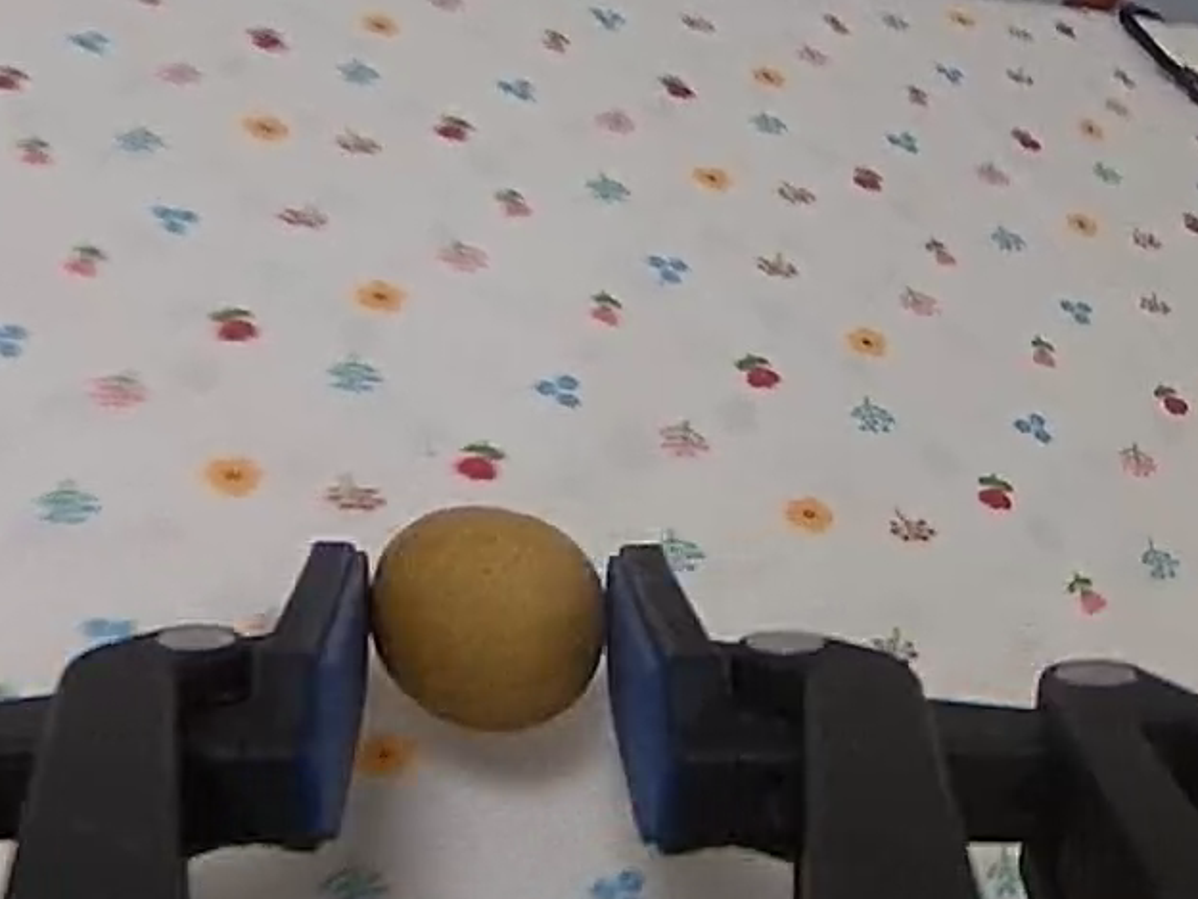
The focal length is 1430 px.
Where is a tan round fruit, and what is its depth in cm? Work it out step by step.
Location: (487, 641)
Edge pixels: (487, 508), (487, 733)
Apparent size = 733 - 508 = 225 px
Physical size: about 2.5 cm
Distance = focal length * physical size / apparent size = 1430 * 2.5 / 225 = 15.9 cm
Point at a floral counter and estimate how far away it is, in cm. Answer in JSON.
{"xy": [512, 209], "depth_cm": 26.6}
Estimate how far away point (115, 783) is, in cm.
8.1
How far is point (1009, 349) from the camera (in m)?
0.262
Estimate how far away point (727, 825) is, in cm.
10.3
